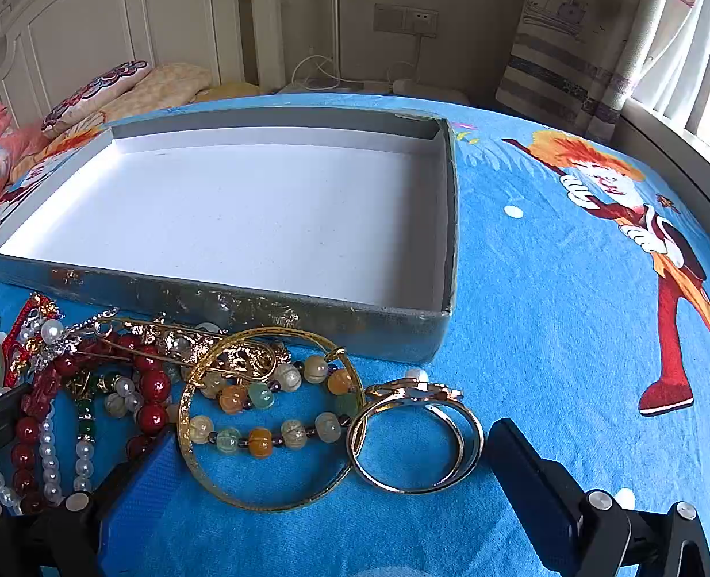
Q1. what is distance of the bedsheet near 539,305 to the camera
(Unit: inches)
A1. Close to 6.0 in.

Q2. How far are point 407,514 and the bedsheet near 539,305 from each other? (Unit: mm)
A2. Roughly 111 mm.

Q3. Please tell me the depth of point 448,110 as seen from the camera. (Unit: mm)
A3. 324 mm.

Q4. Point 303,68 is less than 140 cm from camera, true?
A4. Yes.

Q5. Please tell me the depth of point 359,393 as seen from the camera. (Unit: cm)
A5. It's 10.8 cm away.

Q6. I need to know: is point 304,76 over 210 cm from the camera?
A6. No.

